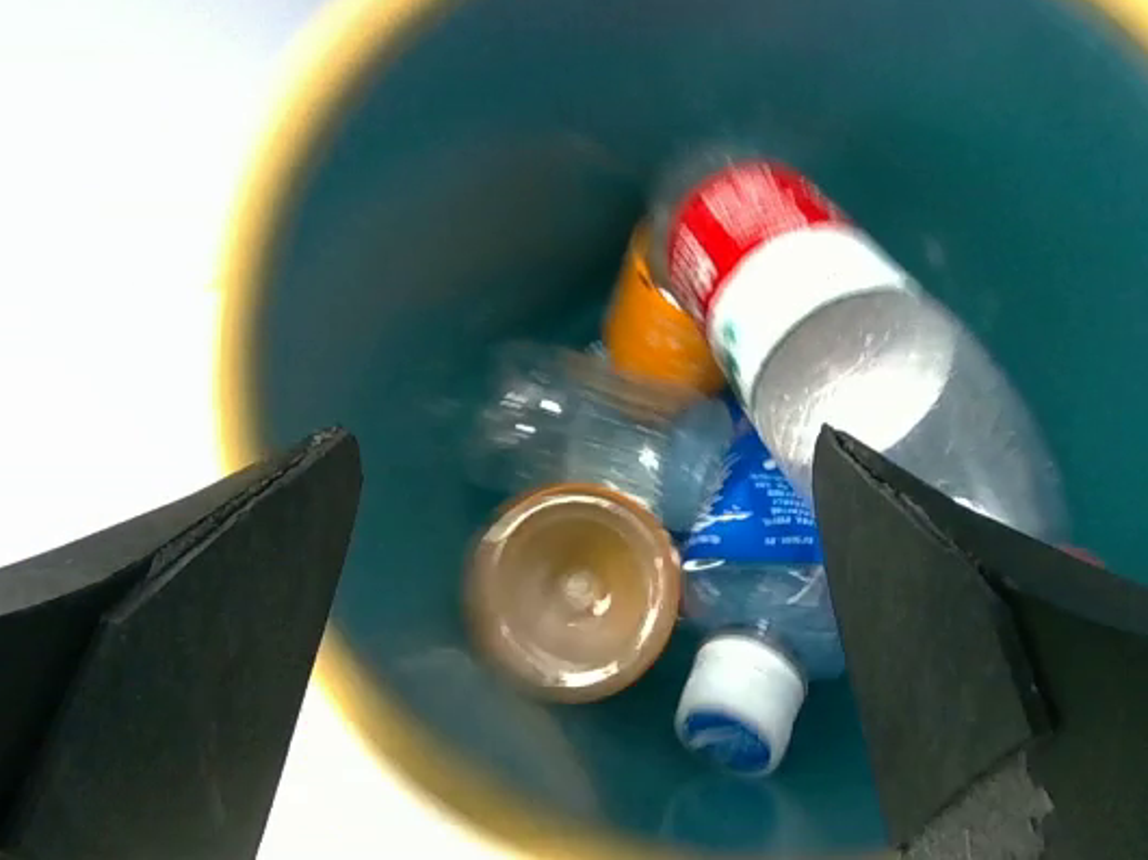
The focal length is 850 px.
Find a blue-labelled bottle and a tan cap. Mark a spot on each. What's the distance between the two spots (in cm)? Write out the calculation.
Blue-labelled bottle: at (757, 594), depth ~ 25.3 cm
Tan cap: at (572, 579), depth ~ 26.4 cm
Difference in the image plane ~ 5.6 cm
Depth difference = 26.4 - 25.3 = 1.1 cm
Straight-line distance = sqrt(difference in the image plane**2 + depth difference**2) = sqrt(5.6**2 + 1.1**2) = 5.7 cm
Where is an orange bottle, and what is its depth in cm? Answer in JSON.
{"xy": [655, 341], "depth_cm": 31.8}
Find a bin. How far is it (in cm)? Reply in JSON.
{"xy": [882, 14], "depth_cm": 24.7}
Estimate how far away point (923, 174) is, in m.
0.287
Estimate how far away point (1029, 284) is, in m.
0.268
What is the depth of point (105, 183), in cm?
39.6
